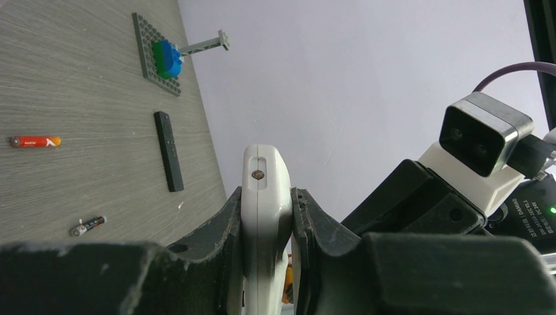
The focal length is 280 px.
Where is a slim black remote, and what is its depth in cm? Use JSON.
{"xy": [168, 152], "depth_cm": 51.5}
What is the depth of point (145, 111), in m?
0.489
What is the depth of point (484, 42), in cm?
77.5
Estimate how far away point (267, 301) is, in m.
0.115
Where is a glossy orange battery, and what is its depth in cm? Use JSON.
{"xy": [21, 141], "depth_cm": 25.3}
